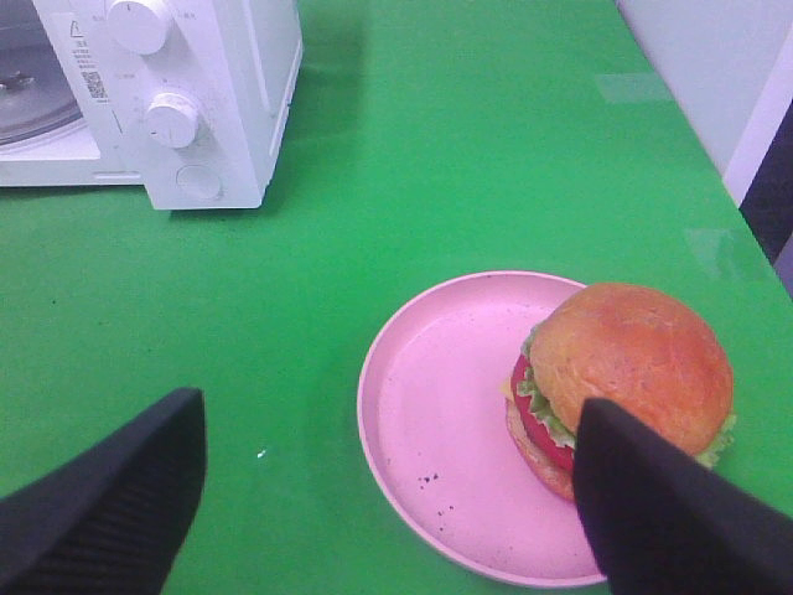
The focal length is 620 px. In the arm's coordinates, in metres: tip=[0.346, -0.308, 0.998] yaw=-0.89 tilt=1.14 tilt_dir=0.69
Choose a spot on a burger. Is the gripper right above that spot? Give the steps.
Burger: pixel (625, 358)
Spot straight below the gripper: below the picture
Gap right in the picture ≈ 0.116 m
Gap up in the picture ≈ 0.127 m
Picture right, in the arm's axes = (cos(yaw), sin(yaw)) = (cos(-0.89), sin(-0.89)) = (0.629, -0.777)
Picture up, in the arm's axes = (-sin(yaw), cos(yaw)) = (0.777, 0.629)
Move = gap right × picture right + gap up × picture up = 0.116 × (0.629, -0.777) + 0.127 × (0.777, 0.629) = (0.172, -0.010) m
Goal = tip + move = (0.346, -0.308) + (0.172, -0.010) = (0.518, -0.318) m
Distance to move = √(0.172² + (-0.010)²) = 0.172 m
Lined up (within 0.02 m)? 0.172 ≥ 0.02, so no
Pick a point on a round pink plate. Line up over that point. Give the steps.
Round pink plate: pixel (446, 396)
Spot straight below the gripper: below the picture
Gap right in the picture ≈ 0.032 m
Gap up in the picture ≈ 0.167 m
Picture right, in the arm's axes = (cos(yaw), sin(yaw)) = (cos(-0.89), sin(-0.89)) = (0.629, -0.777)
Picture up, in the arm's axes = (-sin(yaw), cos(yaw)) = (0.777, 0.629)
Move = gap right × picture right + gap up × picture up = 0.032 × (0.629, -0.777) + 0.167 × (0.777, 0.629) = (0.150, 0.080) m
Goal = tip + move = (0.346, -0.308) + (0.150, 0.080) = (0.496, -0.228) m
Distance to move = √(0.150² + 0.080²) = 0.170 m
Lined up before the move (within 0.02 m)? 0.170 ≥ 0.02, so no
